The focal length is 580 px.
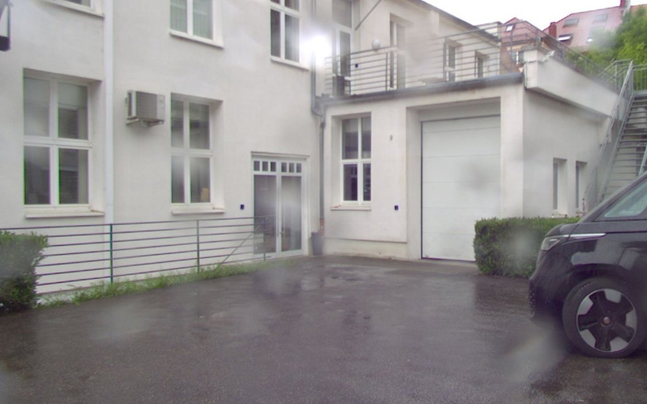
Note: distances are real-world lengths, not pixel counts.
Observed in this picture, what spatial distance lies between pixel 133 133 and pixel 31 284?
465cm

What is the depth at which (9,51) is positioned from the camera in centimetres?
978

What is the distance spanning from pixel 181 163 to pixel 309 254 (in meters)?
4.33

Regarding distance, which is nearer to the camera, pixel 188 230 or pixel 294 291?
pixel 188 230

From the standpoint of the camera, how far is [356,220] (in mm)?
14712

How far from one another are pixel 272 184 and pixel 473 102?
6.54 meters

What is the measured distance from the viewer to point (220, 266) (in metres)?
10.6

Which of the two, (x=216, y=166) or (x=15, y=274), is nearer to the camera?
(x=15, y=274)

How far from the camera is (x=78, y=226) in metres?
10.7

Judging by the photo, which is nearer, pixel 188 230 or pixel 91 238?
pixel 91 238

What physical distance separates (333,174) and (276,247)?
242 cm

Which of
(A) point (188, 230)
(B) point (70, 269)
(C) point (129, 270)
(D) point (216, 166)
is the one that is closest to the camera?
(B) point (70, 269)

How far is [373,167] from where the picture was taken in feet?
46.9

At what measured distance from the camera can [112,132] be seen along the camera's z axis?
11.2 meters

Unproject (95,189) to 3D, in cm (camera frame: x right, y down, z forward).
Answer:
(-422, -24, 1118)

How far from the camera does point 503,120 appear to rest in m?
12.0

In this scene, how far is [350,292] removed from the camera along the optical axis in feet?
48.9

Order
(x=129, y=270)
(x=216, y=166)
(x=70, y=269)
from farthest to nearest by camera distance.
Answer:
(x=216, y=166)
(x=129, y=270)
(x=70, y=269)

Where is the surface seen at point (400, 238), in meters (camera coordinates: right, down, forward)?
(1.87, 0.87, 13.79)

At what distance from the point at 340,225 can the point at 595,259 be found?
10.3 meters

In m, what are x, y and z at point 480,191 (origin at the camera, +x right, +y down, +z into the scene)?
(3.67, -0.25, 13.19)

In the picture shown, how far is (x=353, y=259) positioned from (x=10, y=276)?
8575mm

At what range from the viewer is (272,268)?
37.8 feet
